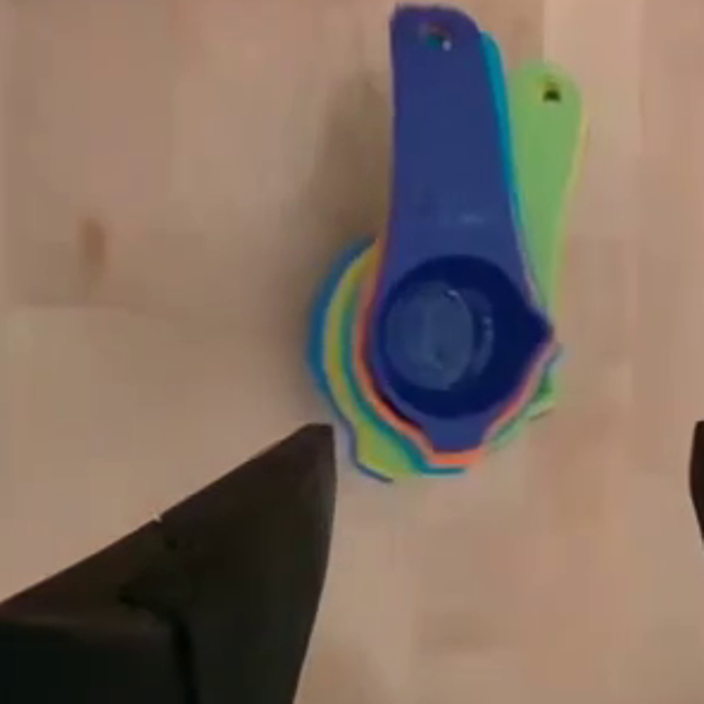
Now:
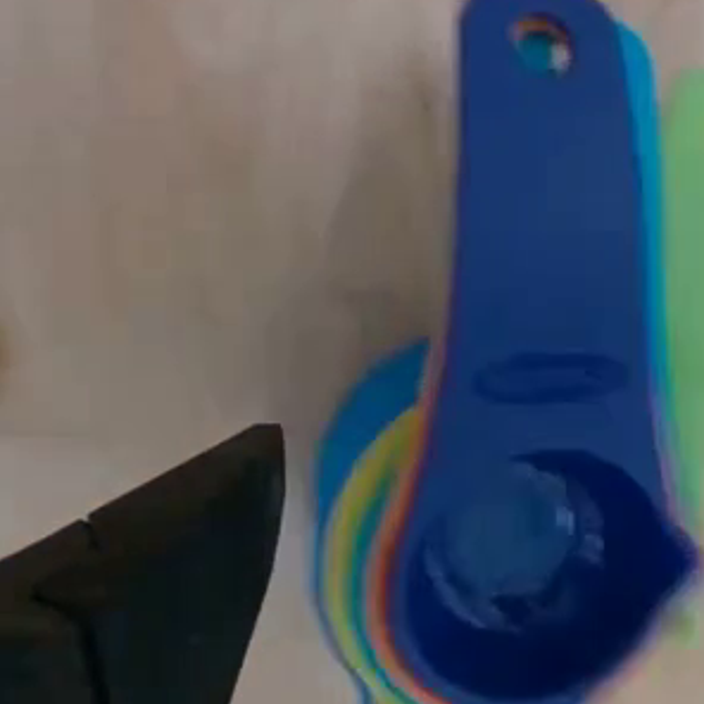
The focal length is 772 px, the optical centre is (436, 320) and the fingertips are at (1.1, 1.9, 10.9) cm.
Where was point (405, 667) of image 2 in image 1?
[378, 392]
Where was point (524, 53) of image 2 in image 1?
[427, 43]
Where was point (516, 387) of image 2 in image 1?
[435, 217]
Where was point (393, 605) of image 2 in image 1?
[370, 348]
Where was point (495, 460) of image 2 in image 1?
[427, 258]
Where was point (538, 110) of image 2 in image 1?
[437, 73]
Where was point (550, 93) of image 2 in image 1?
[443, 64]
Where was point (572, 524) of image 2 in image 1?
[474, 319]
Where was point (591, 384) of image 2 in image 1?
[478, 216]
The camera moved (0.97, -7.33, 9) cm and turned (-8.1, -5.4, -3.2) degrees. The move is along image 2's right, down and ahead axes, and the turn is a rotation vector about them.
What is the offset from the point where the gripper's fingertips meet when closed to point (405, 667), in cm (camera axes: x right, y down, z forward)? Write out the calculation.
Match in image 1: (378, 392)
Lens distortion: small
Corrected for the turn = (378, 392) rotated by (8.1, 5.4, 3.2) degrees = (450, 281)
Shift in y = 281 - 667 = -386 px
Pixels from centre = 281 - 320 = -39 px
Depth = (focal length × move down - pixels from centre × move ahead) / shift = (772 × (-7.33) - (-39) × 9) / (-386) = (-5658.76 - (-351)) / (-386) = -5307.76 / (-386) = 13.8 cm
Right of the camera = (x - centre x) × depth / focal length = (405 - 436) × 13.8 / 772 = -0.6 cm
Down from the camera = (y - centre y) × depth / focal length = (667 - 320) × 13.8 / 772 = 6.2 cm
Offset = (right, down, depth) - fingertips = (-0.6, 6.2, 13.8) - (1.1, 1.9, 10.9) = (-1.7, 4.3, 2.9) cm
Is that point where the fingertips would close? no
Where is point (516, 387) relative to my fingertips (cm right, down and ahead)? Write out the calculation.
Match in image 1: (435, 217)
Lens distortion: small
Corrected for the turn = (435, 217) rotated by (8.1, 5.4, 3.2) degrees = (518, 104)
Shift in y = 104 - 387 = -283 px
Pixels from centre = 104 - 320 = -216 px
Depth = (focal length × move down - pixels from centre × move ahead) / shift = (772 × (-7.33) - (-216) × 9) / (-283) = (-5658.76 - (-1944)) / (-283) = -3714.76 / (-283) = 13.1 cm
Right of the camera = (x - centre x) × depth / focal length = (516 - 436) × 13.1 / 772 = 1.4 cm
Down from the camera = (y - centre y) × depth / focal length = (387 - 320) × 13.1 / 772 = 1.1 cm
Offset = (right, down, depth) - fingertips = (1.4, 1.1, 13.1) - (1.1, 1.9, 10.9) = (0.3, -0.8, 2.2) cm
Is that point where the fingertips would close? no
